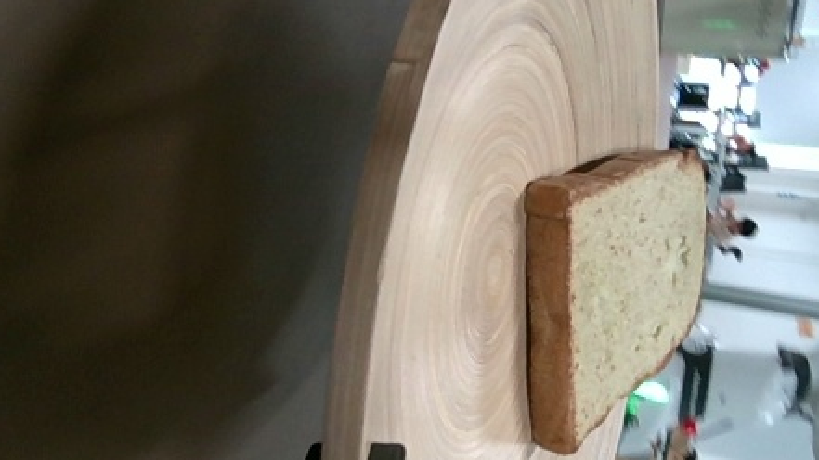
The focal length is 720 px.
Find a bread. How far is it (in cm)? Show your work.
Pixel: (615, 290)
Edge pixels: (614, 155), (617, 401)
Apparent size = sqrt((617 - 614)^2 + (401 - 155)^2) = 246 px
Actual size ≈ 11.0 cm
Distance = focal length * actual size / apparent size = 720 * 11.0 / 246 = 32.2 cm
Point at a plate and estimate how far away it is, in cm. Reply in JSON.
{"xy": [487, 227], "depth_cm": 24.8}
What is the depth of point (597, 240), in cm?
28.6
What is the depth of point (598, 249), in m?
0.288
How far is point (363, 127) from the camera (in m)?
0.279
